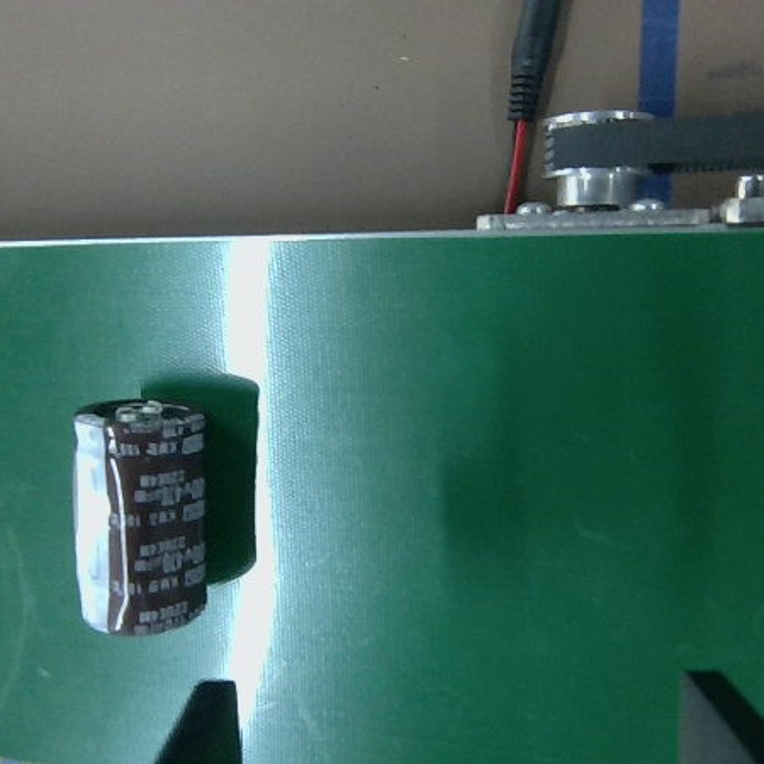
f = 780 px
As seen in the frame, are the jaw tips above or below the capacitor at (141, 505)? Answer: Below
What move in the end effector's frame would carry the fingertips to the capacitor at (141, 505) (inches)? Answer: left by 2.9, then up by 1.3, then forward by 1.2
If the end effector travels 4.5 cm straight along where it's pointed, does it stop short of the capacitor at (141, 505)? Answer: No
